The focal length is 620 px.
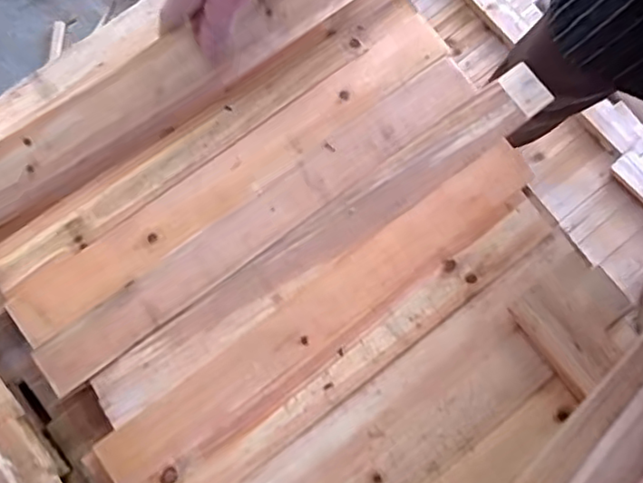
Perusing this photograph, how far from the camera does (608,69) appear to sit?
0.67 m

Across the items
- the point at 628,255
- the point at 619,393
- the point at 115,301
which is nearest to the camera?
the point at 619,393

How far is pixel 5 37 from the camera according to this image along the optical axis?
6.308 ft

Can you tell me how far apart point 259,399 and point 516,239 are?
288 mm

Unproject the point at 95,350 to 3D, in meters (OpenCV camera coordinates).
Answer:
(-0.207, 0.100, 0.566)

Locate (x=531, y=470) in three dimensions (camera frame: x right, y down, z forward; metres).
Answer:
(0.177, 0.193, 0.520)

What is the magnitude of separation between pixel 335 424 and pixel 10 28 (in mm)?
1881

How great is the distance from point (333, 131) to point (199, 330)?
9.14 inches

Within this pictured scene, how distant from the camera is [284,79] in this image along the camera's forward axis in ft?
2.03

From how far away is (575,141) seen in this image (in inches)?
45.46

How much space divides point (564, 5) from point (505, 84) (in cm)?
11.1

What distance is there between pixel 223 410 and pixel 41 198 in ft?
0.86

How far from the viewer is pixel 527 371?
57.5 centimetres

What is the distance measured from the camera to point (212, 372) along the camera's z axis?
1.854 ft

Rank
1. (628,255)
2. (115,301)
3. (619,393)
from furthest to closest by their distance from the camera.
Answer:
(628,255), (115,301), (619,393)

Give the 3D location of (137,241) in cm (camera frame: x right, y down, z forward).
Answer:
(-17.5, 0.0, 58.5)

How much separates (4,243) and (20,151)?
0.09 m

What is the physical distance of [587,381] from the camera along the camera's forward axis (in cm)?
55.2

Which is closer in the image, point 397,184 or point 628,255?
point 397,184

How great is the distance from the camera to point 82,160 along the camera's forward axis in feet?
1.92

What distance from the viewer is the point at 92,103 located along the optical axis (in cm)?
56.6

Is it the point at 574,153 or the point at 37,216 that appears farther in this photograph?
the point at 574,153

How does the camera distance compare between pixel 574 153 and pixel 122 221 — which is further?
pixel 574 153
